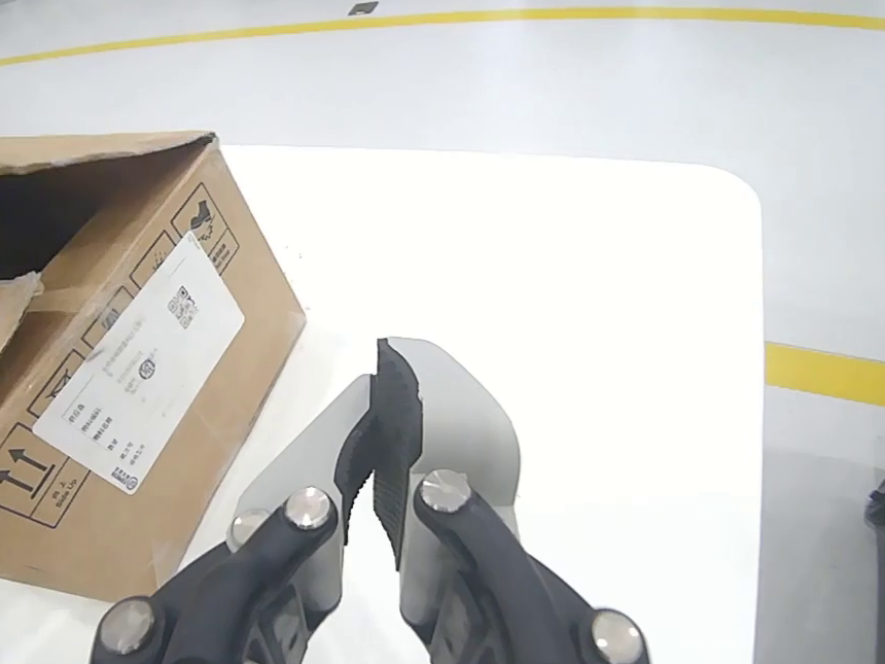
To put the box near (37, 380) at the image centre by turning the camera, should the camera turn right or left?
Left

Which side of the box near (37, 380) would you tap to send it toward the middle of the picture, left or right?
Left

